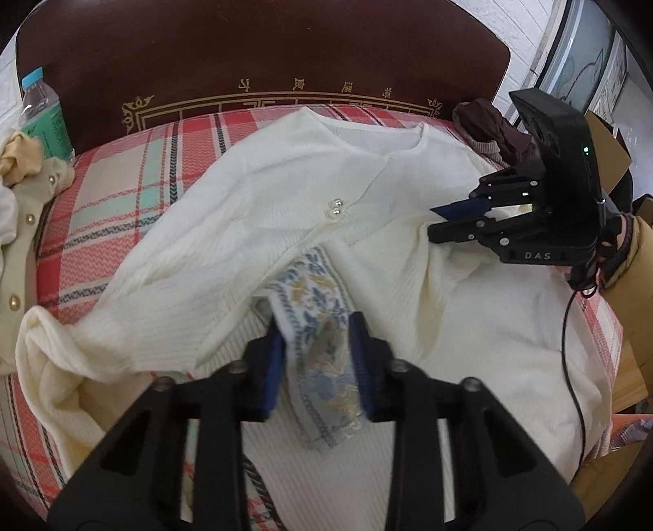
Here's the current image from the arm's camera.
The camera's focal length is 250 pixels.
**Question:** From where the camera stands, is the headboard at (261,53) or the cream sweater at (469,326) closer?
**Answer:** the cream sweater

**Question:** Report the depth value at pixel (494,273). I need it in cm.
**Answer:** 19.2 centimetres

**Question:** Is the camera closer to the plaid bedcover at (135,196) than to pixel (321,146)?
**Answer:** yes

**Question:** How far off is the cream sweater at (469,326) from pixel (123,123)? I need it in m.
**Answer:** 0.428 metres

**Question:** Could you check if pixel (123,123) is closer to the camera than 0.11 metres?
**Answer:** no

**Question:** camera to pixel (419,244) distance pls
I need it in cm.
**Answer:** 18.8 centimetres

